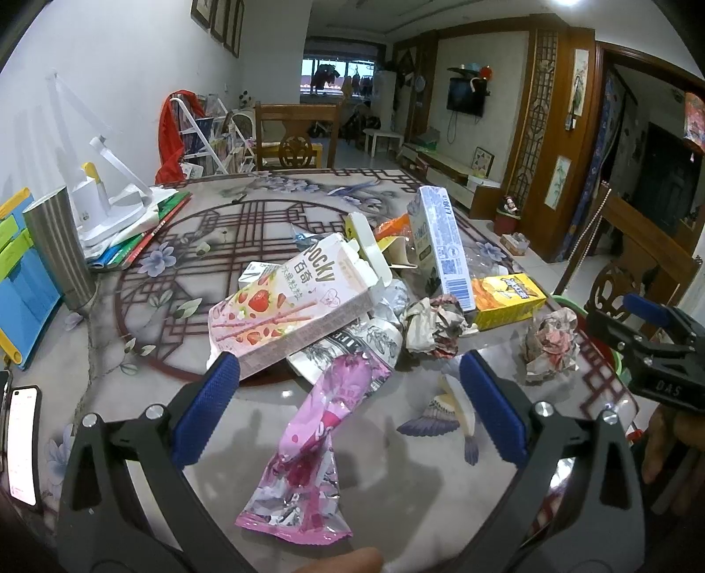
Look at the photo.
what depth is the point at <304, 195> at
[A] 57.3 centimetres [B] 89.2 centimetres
A
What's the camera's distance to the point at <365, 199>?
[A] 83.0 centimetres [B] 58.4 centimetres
B
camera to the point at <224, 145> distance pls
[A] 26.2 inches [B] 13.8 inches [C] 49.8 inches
C
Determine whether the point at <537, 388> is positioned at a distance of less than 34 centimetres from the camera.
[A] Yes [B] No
A
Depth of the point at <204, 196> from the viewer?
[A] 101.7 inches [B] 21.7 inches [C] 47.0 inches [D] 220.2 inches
B
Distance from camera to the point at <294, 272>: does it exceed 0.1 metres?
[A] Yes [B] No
A
